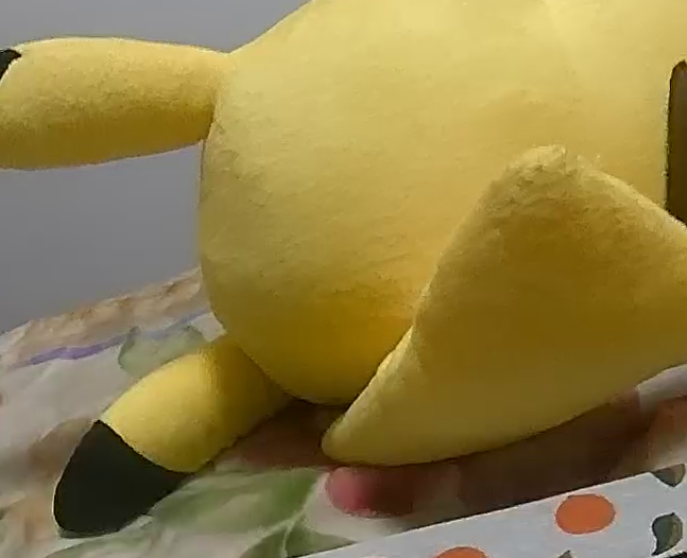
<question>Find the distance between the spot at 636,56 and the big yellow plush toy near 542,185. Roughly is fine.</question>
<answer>roughly 0.15m</answer>
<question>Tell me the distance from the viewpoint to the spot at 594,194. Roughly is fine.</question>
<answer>roughly 0.24m</answer>
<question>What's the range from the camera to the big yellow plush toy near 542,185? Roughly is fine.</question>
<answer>roughly 0.24m</answer>
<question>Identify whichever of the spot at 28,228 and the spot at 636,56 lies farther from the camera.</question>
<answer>the spot at 28,228</answer>
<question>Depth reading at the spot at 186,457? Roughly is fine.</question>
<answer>roughly 0.39m</answer>
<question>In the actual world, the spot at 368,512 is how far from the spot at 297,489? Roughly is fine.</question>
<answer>roughly 0.04m</answer>
